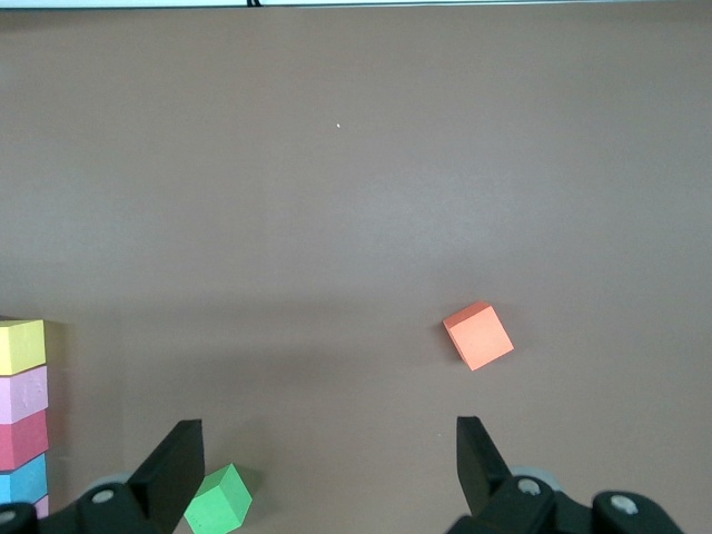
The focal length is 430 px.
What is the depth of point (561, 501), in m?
0.10
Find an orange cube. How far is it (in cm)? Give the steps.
Pixel: (480, 336)
Opposite edges: (463, 308), (492, 361)
Size in pixels = √((492 - 463)² + (361 - 308)²) = 60 px
Physical size ≈ 7.8 cm
Depth = focal length × physical size / size in pixels = 430 × 7.8 / 60 = 55.9 cm
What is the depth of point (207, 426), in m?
0.61
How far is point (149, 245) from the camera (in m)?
0.60
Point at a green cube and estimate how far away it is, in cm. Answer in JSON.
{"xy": [220, 500], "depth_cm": 55.0}
